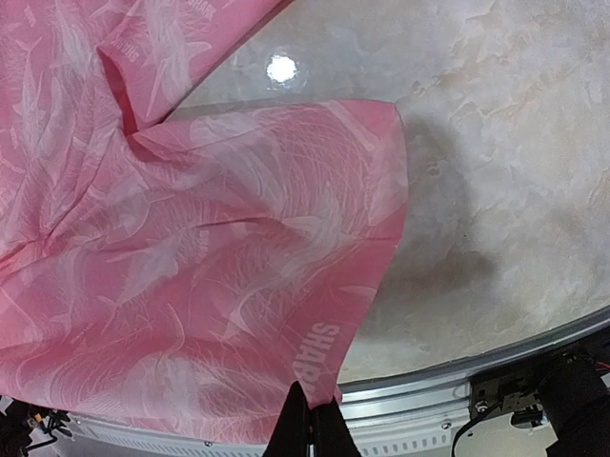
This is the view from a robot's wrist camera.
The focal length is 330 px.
Operator: How far away does the point at (472, 266) sit from the point where this was shot? In cm, please. Roughly is fine.
Robot: 21
Operator: I need to know: is the point at (522, 345) nearer the camera than the point at (512, 24) is?
Robot: No
Operator: For the log: distance between the point at (254, 86) and the point at (522, 345)? In cm, please. Roughly is fine.
Robot: 30
Operator: Give me the depth of the point at (585, 208). In cm, please. Roughly is fine.
Robot: 18
Operator: Could you work out the distance between the point at (167, 61) and the point at (472, 266)? In cm, please. Roughly is fine.
Robot: 25
